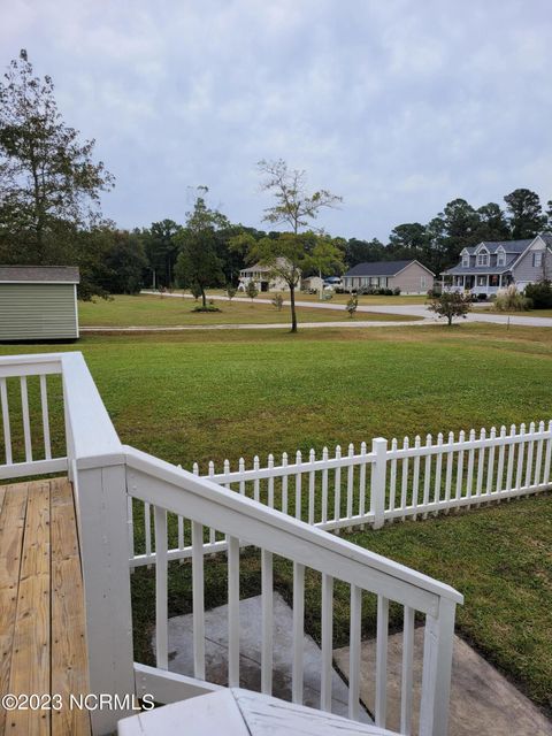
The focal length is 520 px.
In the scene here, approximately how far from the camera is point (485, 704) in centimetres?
278

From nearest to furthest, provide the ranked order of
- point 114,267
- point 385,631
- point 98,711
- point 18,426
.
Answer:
point 98,711 → point 385,631 → point 18,426 → point 114,267

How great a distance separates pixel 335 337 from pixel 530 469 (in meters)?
15.4

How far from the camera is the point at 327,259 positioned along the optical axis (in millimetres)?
22859

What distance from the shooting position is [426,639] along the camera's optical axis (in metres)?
1.96

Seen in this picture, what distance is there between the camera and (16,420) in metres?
7.52

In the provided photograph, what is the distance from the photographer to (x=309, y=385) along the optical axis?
1009 cm

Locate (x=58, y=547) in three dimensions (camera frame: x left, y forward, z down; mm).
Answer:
(1208, 2869, 998)

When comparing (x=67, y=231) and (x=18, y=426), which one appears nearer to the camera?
(x=18, y=426)

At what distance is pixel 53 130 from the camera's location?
2367cm

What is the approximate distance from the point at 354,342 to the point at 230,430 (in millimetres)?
11864

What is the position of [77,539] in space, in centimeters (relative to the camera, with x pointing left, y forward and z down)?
(112, 292, 97)

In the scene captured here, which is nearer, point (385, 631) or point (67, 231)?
point (385, 631)

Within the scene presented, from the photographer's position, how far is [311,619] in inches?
134

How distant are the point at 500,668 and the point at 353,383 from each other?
7402mm

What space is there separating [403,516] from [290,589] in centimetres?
177

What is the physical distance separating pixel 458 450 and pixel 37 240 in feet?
78.0

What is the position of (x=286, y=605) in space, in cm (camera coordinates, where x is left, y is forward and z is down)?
(-8, 356, 163)

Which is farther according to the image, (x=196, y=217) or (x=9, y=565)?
(x=196, y=217)

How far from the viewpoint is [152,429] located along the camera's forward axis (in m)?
7.20

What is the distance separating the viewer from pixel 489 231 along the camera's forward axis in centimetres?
7788

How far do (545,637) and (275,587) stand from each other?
71.4 inches

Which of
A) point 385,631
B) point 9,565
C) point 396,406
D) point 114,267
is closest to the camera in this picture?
point 385,631
